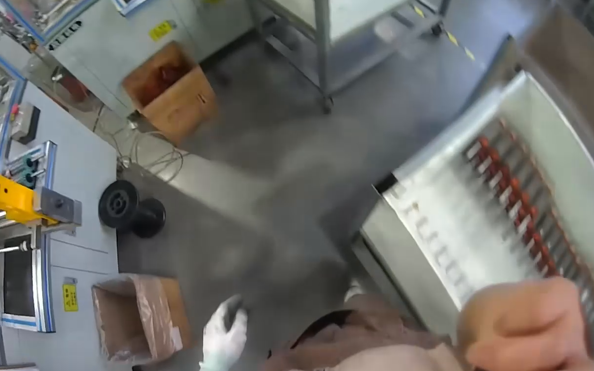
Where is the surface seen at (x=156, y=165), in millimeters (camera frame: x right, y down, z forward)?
(-800, -109, 1594)

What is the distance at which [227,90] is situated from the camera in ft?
5.714

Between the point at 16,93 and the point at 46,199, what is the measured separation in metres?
0.717

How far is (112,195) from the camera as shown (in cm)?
124.9

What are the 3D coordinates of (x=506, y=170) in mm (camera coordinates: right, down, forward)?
(681, -37, 805)

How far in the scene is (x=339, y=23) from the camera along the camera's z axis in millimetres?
1080

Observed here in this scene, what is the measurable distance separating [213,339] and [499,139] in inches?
38.30

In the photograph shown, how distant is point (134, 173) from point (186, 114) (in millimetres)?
483

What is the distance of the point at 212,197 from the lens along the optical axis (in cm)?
145.6

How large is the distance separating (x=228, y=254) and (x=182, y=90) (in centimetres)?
81.6

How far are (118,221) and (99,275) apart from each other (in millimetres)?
266

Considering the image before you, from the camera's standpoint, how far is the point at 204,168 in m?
1.533

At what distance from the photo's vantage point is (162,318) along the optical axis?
1.063 meters

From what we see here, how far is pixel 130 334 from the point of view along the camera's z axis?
1.027 metres

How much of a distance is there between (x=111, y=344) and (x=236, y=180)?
978mm

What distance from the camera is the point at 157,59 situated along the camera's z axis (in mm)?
1463

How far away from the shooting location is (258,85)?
1.701 meters

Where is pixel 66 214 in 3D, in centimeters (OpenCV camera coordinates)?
(-50.2, 7.1, 52.1)
